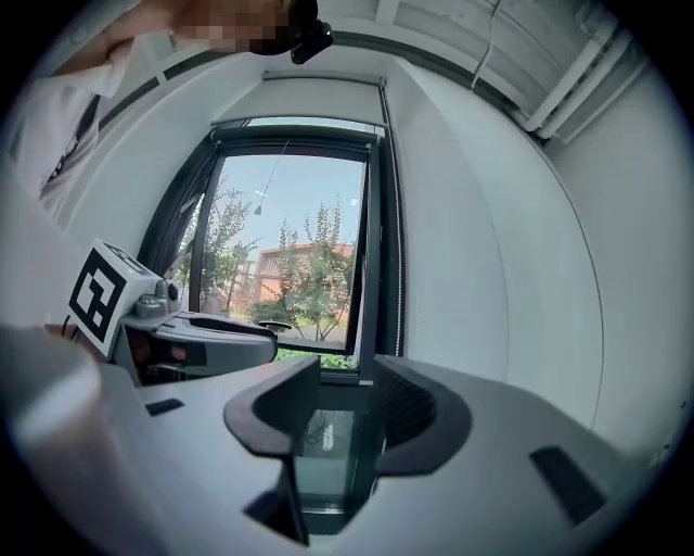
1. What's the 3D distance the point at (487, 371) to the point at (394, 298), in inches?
About 9.1 in, straight-line.
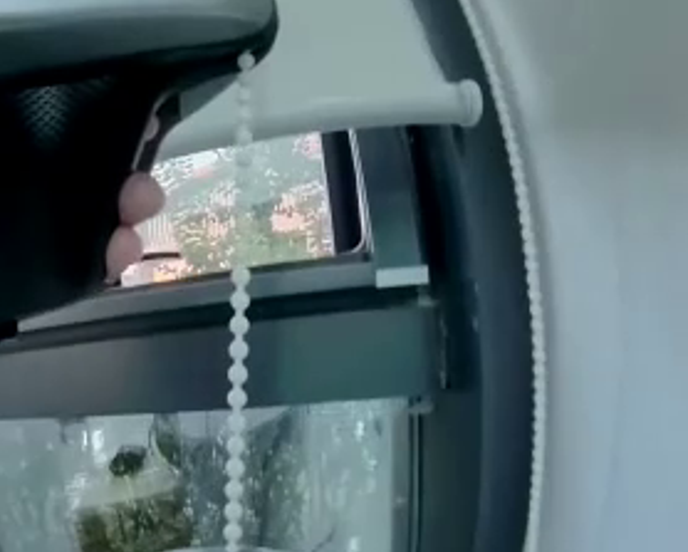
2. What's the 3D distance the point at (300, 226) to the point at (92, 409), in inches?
About 12.7 in, straight-line.
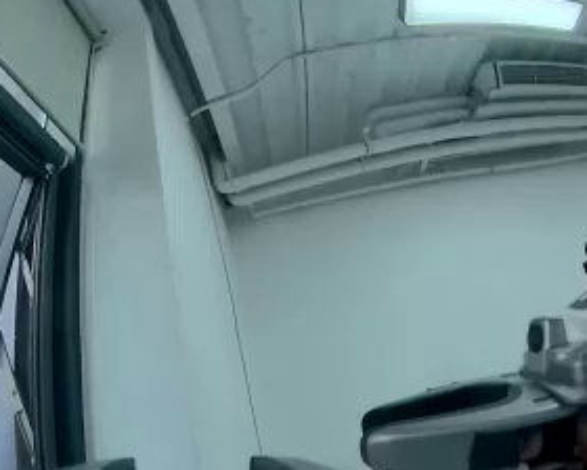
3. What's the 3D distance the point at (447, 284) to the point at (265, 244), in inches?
About 53.0 in, straight-line.
